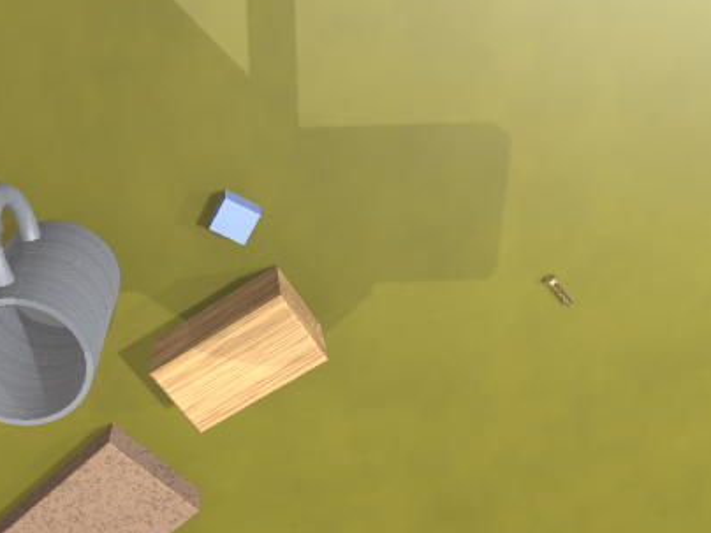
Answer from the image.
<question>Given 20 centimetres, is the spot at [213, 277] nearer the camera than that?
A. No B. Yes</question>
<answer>A</answer>
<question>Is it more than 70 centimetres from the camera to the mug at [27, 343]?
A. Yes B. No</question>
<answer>B</answer>
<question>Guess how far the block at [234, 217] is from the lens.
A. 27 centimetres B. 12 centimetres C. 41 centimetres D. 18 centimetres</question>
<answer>C</answer>
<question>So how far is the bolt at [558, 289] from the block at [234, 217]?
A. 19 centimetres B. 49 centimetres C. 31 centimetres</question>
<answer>A</answer>
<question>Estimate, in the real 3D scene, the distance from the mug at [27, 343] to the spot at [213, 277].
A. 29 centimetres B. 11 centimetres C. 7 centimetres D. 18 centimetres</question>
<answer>B</answer>
